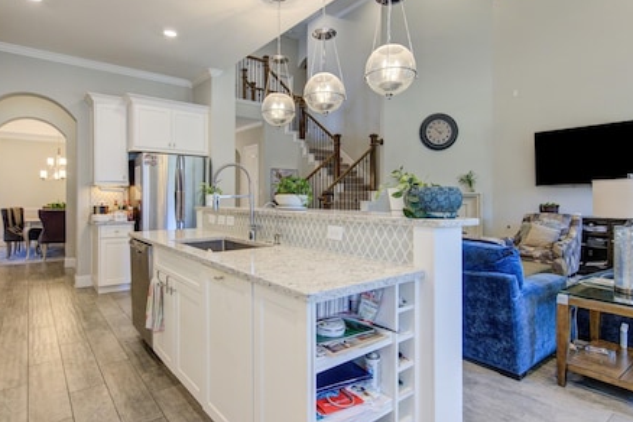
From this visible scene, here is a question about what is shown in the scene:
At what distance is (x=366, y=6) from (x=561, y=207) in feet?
17.7

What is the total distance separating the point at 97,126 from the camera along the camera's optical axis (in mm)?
4798

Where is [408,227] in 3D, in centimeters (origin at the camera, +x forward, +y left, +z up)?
(176, -42, -7)

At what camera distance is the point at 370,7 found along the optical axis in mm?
7756

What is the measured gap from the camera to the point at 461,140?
21.9 feet

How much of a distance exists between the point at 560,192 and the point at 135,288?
5977mm

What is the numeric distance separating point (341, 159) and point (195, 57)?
13.9 feet

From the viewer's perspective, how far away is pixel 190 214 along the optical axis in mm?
5266

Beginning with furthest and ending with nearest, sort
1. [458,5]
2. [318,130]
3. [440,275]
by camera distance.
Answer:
[318,130] > [458,5] > [440,275]

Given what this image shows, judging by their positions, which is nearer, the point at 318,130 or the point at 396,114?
the point at 396,114

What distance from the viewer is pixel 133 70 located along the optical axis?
5292 mm

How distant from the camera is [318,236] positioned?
2262mm

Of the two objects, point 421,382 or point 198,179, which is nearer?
point 421,382

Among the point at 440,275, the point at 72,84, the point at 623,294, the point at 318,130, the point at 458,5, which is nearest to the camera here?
the point at 440,275

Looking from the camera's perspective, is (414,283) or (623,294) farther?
(623,294)

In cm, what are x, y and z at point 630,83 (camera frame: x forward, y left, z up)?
(524, -426, 175)

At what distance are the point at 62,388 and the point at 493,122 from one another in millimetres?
6715

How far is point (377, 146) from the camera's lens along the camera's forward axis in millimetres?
7531

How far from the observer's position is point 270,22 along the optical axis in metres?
3.96

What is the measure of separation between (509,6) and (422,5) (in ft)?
4.75

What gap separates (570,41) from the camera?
5.70 metres

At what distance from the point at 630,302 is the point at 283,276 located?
216cm

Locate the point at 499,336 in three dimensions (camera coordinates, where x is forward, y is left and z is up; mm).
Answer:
(2646, -1239, -846)
